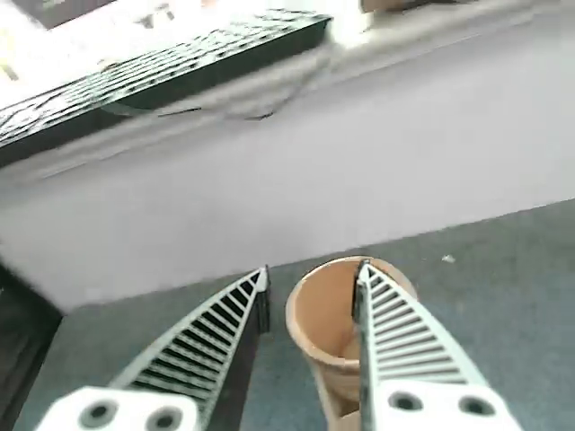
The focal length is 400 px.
Which one is closer up, the spot at pixel (511, 241) or the spot at pixel (45, 343)? spot at pixel (511, 241)
Check whether the distance from the camera to the spot at pixel (230, 341) exceeds 5.9 cm. (yes/no) yes
Depth estimate for the spot at pixel (439, 202), please. Answer in centimetres. 49.8
